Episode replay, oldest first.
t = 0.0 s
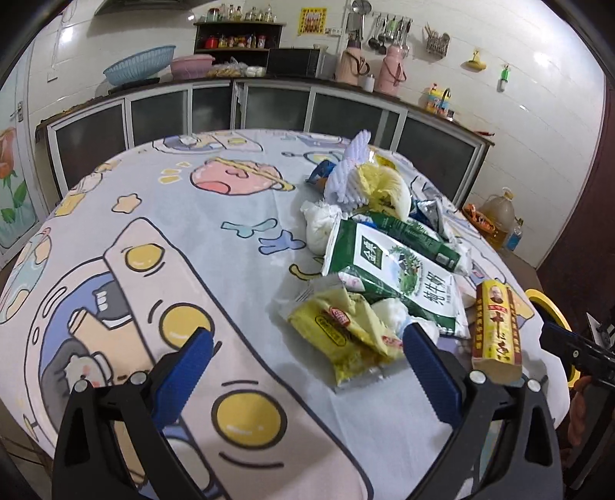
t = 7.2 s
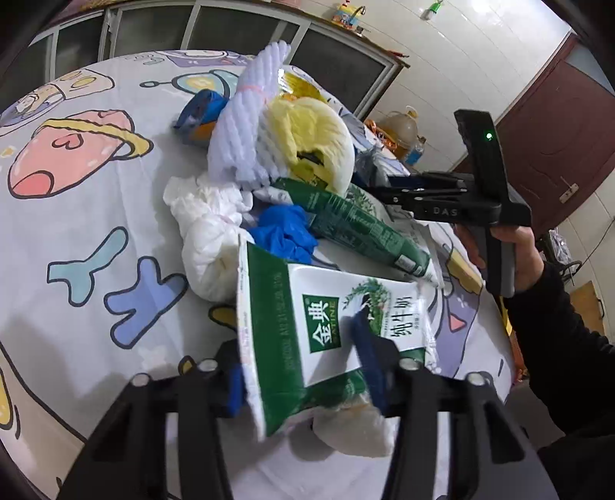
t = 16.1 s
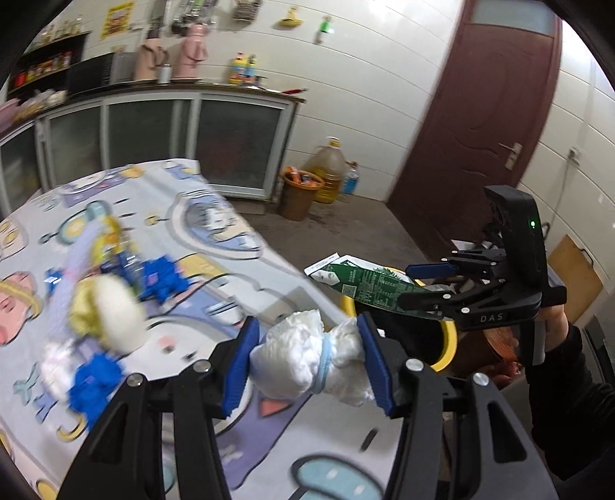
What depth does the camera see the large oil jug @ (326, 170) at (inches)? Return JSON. {"answer_in": 65.9}
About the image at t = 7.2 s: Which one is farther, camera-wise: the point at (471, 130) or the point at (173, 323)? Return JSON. {"answer": "point at (471, 130)"}
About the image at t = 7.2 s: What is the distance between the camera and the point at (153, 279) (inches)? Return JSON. {"answer_in": 4.5}
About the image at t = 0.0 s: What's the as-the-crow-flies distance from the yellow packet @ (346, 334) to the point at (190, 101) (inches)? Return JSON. {"answer_in": 67.7}
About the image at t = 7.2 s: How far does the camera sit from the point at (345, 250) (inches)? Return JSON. {"answer_in": 7.8}
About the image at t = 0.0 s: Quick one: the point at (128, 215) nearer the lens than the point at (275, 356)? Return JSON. {"answer": false}
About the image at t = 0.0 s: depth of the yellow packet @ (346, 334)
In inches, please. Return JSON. {"answer_in": 5.9}
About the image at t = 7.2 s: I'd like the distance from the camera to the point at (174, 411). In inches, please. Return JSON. {"answer_in": 2.4}
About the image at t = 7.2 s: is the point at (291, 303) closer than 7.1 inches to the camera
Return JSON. {"answer": true}
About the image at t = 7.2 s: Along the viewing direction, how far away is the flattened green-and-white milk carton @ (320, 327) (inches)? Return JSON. {"answer_in": 4.0}
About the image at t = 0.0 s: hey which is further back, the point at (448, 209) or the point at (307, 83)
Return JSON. {"answer": "point at (307, 83)"}
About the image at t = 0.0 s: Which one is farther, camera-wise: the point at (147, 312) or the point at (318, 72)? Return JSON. {"answer": "point at (318, 72)"}
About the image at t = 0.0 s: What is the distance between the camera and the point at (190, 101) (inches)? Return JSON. {"answer_in": 46.0}
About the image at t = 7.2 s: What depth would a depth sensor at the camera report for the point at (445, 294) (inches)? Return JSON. {"answer_in": 9.0}
